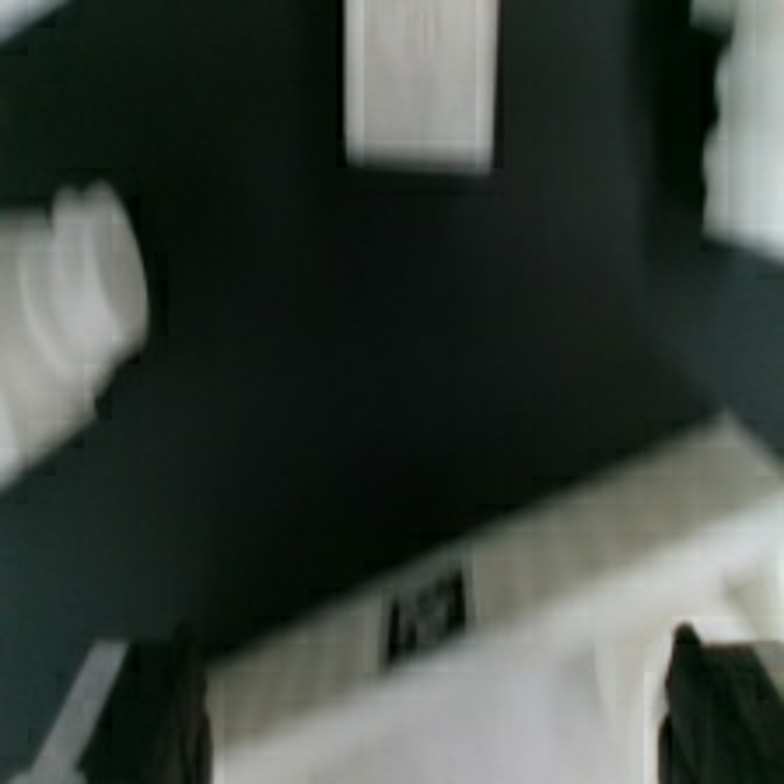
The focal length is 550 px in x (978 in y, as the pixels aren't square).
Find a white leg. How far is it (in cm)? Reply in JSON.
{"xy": [428, 78], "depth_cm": 10.9}
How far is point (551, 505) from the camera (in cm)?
15.1
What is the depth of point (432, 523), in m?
0.153
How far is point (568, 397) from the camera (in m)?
0.147
